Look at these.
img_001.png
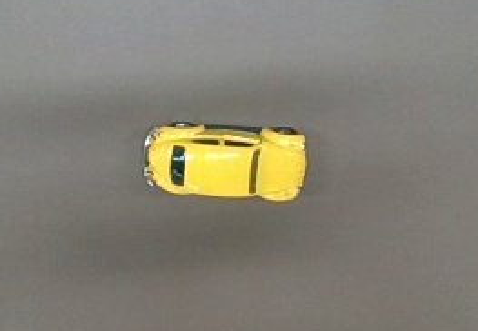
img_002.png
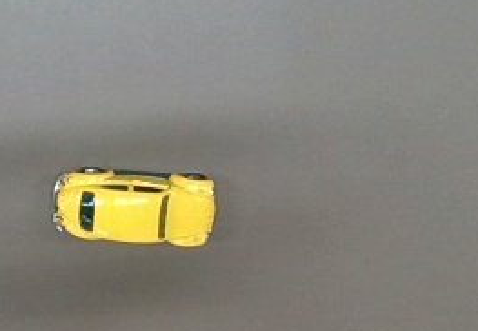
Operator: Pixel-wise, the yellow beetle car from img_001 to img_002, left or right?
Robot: left
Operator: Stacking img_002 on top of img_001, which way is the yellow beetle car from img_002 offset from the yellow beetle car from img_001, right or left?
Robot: left
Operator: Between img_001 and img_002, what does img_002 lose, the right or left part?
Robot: left
